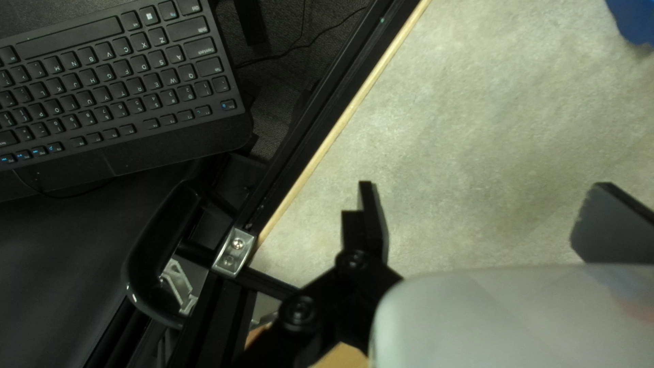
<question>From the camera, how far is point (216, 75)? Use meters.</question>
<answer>Approx. 0.372 m.</answer>
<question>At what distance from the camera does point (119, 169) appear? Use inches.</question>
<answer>Approx. 17.3 in.</answer>
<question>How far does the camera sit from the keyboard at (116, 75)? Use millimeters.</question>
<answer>Approx. 370 mm.</answer>
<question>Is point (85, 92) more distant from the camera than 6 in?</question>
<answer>Yep.</answer>
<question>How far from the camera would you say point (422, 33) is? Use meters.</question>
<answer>Approx. 0.205 m.</answer>
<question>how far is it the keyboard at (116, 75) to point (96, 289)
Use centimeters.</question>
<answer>Approx. 41.3 cm.</answer>
